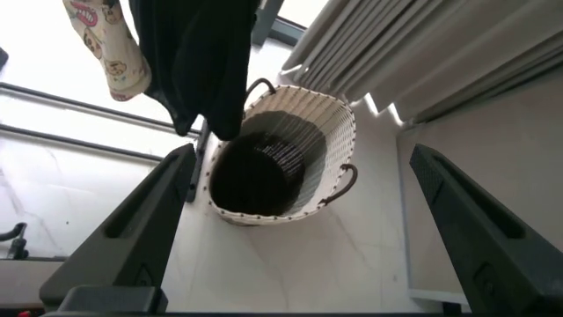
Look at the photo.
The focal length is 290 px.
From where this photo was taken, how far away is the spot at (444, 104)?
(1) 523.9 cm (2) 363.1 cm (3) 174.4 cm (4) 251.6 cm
3
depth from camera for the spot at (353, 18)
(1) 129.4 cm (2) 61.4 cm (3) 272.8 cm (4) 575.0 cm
1
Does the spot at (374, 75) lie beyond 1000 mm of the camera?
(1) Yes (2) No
1
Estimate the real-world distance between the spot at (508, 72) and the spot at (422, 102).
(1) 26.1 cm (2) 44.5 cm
2
